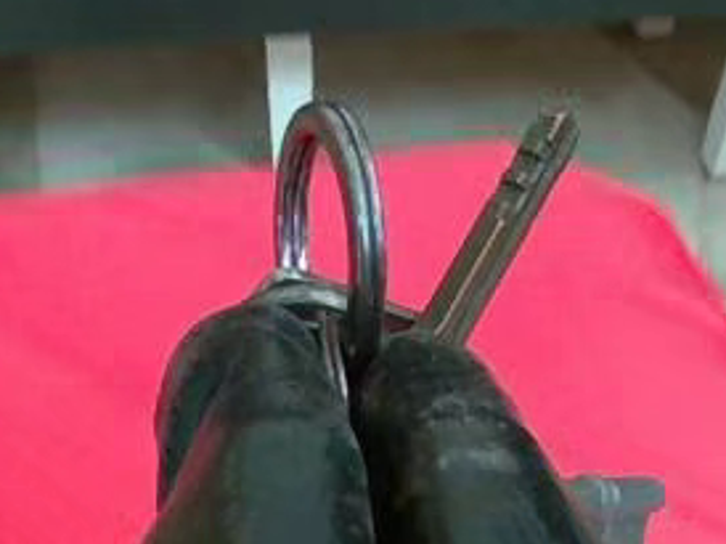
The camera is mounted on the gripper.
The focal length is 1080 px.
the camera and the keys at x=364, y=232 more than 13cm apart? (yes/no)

no

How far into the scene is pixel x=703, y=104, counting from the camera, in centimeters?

Estimated at 114.9cm.

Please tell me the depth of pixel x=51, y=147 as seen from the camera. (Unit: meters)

I'd say 1.063m.

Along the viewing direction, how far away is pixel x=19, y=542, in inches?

Roughly 8.1in.

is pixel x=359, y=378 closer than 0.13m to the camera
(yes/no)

yes

